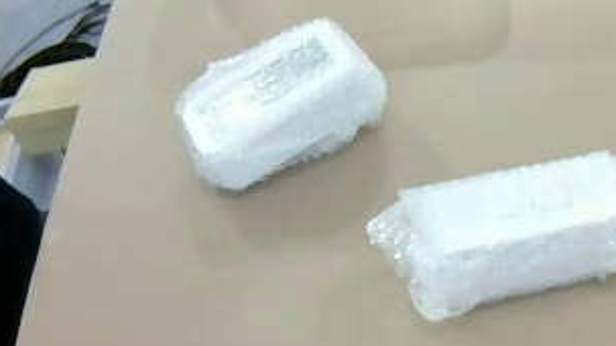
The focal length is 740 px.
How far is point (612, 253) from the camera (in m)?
0.446
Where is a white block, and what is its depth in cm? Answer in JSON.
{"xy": [478, 239], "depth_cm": 43.3}
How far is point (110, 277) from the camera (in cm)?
55.1
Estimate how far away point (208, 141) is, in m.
0.535
